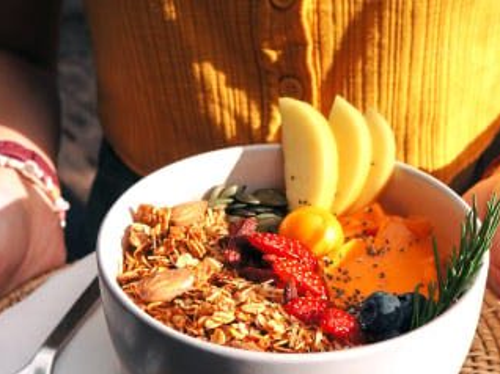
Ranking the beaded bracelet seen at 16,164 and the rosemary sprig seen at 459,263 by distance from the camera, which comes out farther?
The beaded bracelet
